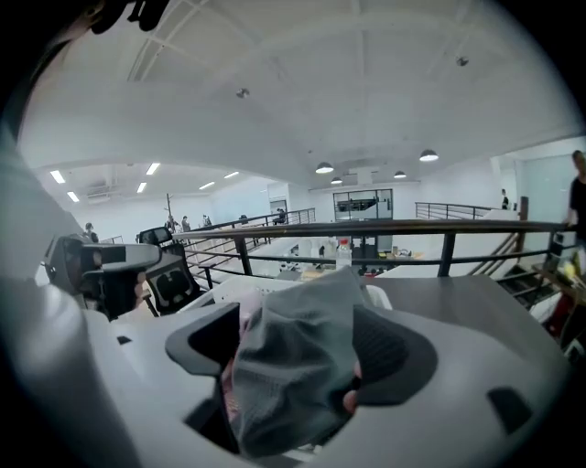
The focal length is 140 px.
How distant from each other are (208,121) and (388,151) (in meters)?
5.737

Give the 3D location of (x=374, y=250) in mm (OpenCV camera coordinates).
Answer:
(4986, 849, 7852)

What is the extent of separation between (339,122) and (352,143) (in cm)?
123.4

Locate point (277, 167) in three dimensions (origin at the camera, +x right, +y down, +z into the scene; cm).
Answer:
(-50.4, -226.1, 419.8)

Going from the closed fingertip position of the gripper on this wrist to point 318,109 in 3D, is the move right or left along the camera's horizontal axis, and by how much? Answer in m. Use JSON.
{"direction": "right", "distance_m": 0.614}

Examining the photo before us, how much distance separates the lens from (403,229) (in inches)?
23.58

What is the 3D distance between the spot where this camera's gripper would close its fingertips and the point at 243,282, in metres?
0.275

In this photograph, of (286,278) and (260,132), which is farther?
(260,132)

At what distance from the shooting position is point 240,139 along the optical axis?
2.654m

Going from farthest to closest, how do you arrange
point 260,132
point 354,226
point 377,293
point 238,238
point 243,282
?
point 260,132
point 238,238
point 354,226
point 243,282
point 377,293

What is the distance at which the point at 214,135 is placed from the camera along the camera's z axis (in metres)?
2.111

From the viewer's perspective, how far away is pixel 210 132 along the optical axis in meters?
2.013

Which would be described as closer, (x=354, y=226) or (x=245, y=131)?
(x=354, y=226)

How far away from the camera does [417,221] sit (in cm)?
56.8

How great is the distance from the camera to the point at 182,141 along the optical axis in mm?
1650

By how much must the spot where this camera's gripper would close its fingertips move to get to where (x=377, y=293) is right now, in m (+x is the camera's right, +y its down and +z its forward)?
(0.164, 0.053, 0.118)

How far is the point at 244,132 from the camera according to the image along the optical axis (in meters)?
2.697

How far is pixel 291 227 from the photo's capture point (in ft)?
2.858

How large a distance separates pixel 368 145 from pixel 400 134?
1159 millimetres

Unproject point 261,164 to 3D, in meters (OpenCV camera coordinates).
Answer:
(-0.876, -1.982, 3.487)

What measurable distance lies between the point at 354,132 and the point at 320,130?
1107 millimetres

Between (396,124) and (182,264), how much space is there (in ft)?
18.551

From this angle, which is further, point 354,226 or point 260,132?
point 260,132

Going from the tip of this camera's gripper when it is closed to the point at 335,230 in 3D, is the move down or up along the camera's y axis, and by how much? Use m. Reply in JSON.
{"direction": "up", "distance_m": 0.089}

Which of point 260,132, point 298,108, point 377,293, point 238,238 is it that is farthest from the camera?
point 260,132

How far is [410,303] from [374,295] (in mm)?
374

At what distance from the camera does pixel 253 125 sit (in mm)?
2806
